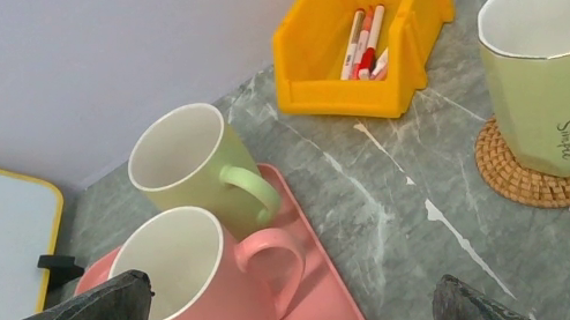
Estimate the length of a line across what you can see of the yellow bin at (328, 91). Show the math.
True size ≈ 15.1 cm
Opposite edges: (277, 30), (441, 30)
Size in pixels = 441 - 277 = 164 px
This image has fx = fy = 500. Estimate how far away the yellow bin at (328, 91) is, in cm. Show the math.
Distance from the camera = focal length * true size / size in pixels = 500 * 15.1 / 164 = 46.0 cm
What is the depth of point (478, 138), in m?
0.383
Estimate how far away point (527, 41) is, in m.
0.307
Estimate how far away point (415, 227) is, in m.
0.367
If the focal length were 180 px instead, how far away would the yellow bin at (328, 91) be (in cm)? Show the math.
Distance from the camera = focal length * true size / size in pixels = 180 * 15.1 / 164 = 16.6 cm
